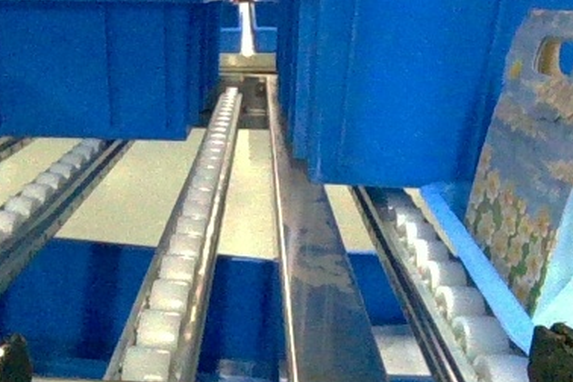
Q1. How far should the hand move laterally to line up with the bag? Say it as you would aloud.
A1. Right fifteen centimetres.

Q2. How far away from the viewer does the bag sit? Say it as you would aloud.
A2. Thirty centimetres.

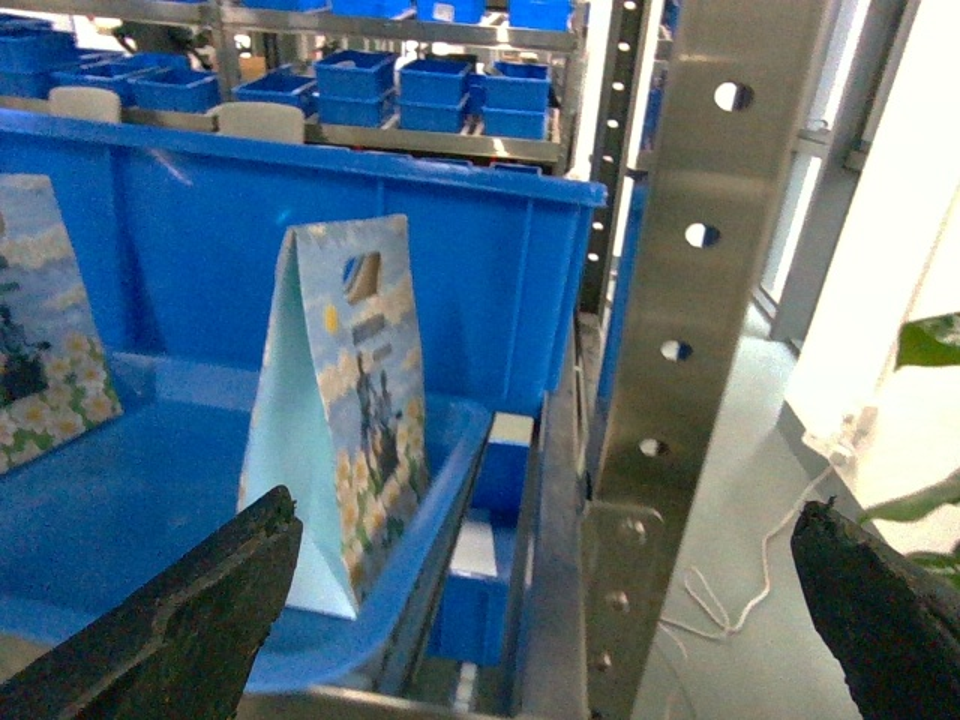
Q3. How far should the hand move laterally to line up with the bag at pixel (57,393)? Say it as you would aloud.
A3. Left twenty-seven centimetres.

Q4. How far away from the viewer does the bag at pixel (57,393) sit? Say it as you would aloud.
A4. Thirty-five centimetres.

